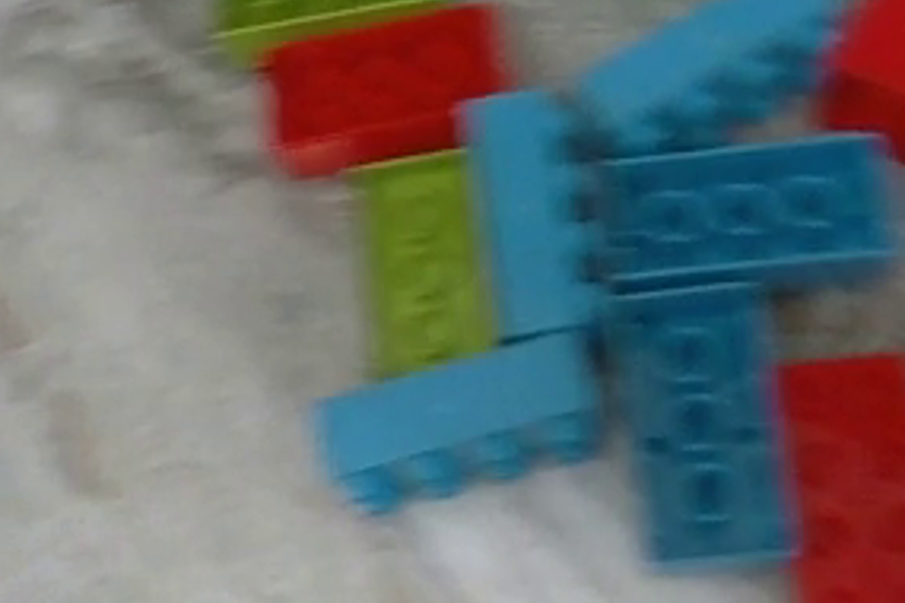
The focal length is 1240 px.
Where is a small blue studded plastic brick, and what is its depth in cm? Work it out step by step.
Location: (725, 65)
Edges: (599, 135), (840, 0)
Span in the image = sqrt((840 - 599)^2 + (135 - 0)^2) = 276 px
True span ≈ 6.7 cm
Distance from the camera = focal length * true span / span in the image = 1240 * 6.7 / 276 = 30.1 cm
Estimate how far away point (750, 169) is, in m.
0.300
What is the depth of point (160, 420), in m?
0.331
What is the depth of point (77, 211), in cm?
35.9
